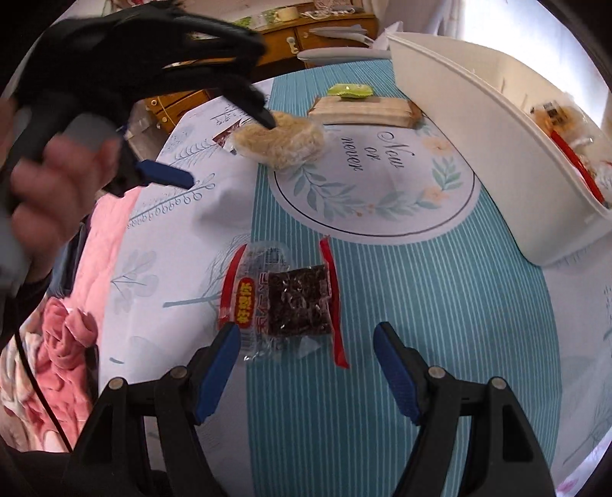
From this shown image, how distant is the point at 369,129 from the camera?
0.216 m

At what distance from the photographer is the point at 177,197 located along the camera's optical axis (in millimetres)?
242

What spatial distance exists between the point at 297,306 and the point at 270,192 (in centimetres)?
11.5

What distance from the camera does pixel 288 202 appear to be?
0.637 ft

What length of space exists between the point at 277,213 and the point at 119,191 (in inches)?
5.84

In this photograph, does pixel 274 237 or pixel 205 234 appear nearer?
pixel 274 237

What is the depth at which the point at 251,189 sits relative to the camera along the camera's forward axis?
21.2 centimetres

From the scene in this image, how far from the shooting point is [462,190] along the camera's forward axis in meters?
0.161

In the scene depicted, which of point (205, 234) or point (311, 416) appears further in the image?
point (205, 234)

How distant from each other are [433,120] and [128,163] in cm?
29.3

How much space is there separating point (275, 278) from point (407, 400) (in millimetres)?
105

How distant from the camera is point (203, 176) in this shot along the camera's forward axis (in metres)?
0.245

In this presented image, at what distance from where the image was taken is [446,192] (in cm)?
16.4

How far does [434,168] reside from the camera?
0.177 meters

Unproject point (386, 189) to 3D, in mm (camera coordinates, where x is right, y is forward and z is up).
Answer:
(65, 178, 61)

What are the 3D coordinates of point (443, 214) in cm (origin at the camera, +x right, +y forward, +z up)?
(10.6, 15.7, 3.8)

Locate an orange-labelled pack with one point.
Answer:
(555,113)

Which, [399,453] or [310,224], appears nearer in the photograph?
[399,453]
